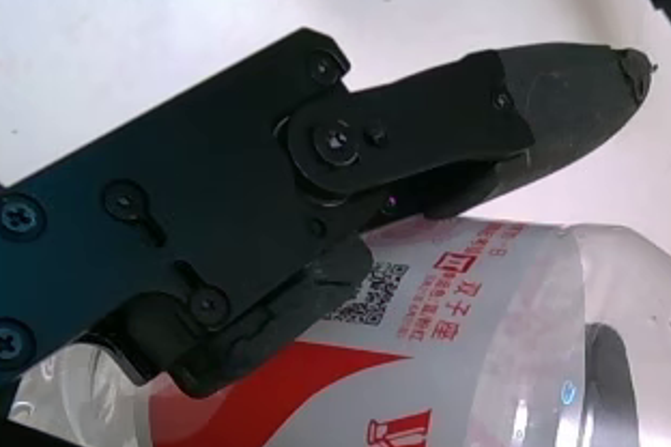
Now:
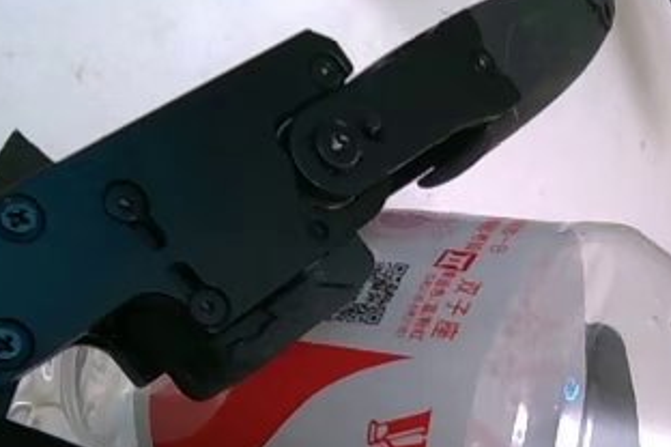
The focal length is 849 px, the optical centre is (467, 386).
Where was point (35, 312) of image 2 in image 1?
on the gripper
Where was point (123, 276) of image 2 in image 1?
on the gripper
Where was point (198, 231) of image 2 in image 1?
on the gripper
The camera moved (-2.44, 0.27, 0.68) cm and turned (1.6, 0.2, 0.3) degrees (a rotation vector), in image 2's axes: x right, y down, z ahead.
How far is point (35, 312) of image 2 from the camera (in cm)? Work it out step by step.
In image 1: it moves with the camera, so can't triangulate
Depth by eye ~ 6.9 cm
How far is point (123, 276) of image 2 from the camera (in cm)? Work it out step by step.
In image 1: it moves with the camera, so can't triangulate
Depth by eye ~ 7.3 cm
